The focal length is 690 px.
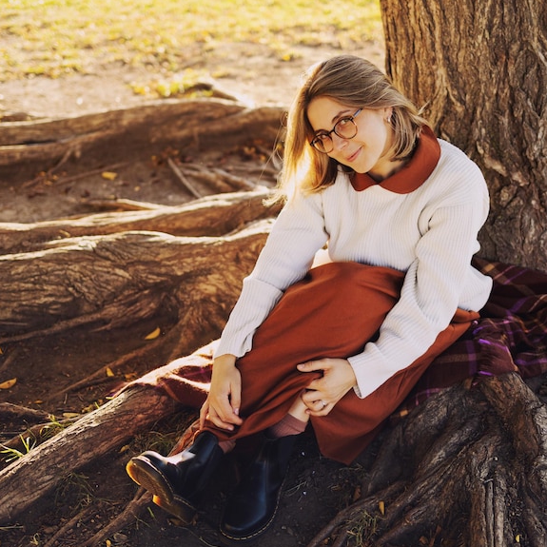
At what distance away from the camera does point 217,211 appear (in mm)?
4300

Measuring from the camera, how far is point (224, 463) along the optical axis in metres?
2.89

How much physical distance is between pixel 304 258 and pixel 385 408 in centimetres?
72

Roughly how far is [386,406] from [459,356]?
1.19 feet

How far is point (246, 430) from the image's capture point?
2.66m

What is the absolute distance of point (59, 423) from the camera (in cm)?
316

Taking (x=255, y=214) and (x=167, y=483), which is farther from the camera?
(x=255, y=214)

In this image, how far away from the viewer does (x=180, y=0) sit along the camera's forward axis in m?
10.5

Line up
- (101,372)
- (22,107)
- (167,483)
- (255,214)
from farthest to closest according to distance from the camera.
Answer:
(22,107) > (255,214) > (101,372) > (167,483)

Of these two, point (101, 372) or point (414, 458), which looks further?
point (101, 372)

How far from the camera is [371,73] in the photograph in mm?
2530

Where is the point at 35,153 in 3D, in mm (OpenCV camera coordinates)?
(-1852, -934, 5399)

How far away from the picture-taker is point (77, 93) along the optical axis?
7174 mm

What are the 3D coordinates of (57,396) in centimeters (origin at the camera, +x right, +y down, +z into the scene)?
(-107, 61, 344)

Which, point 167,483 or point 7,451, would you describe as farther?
point 7,451

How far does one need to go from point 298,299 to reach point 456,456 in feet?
2.75

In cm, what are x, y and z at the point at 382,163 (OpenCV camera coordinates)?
(43, -44, 274)

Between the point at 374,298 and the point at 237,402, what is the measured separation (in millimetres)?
663

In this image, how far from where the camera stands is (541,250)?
322cm

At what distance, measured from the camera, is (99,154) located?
5.61 metres

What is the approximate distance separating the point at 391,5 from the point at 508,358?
1781 millimetres

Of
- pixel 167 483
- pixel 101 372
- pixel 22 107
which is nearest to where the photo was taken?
pixel 167 483

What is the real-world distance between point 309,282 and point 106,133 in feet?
11.1
